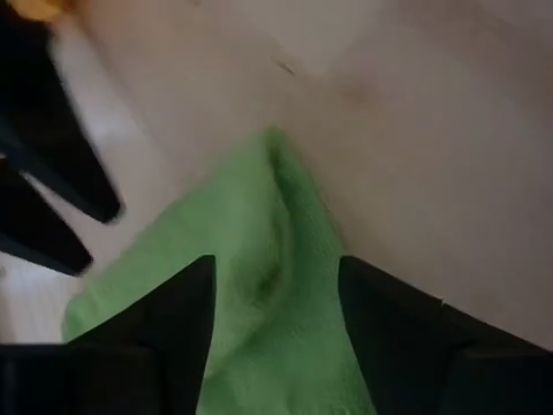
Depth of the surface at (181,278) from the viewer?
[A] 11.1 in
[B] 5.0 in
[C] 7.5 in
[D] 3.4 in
D
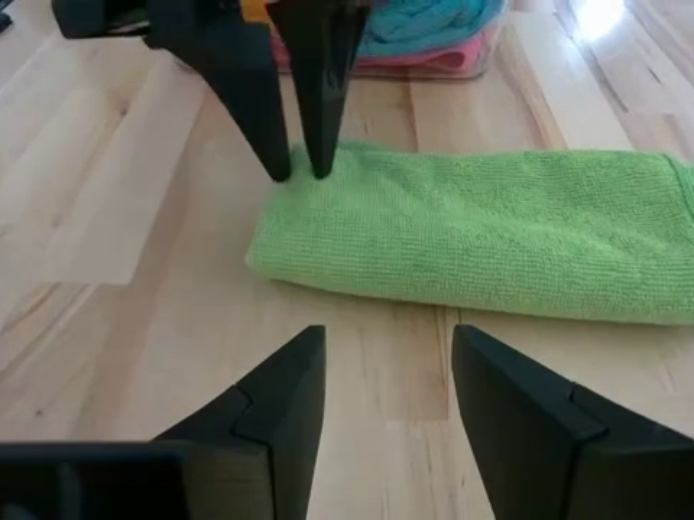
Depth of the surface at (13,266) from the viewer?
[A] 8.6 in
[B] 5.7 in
A
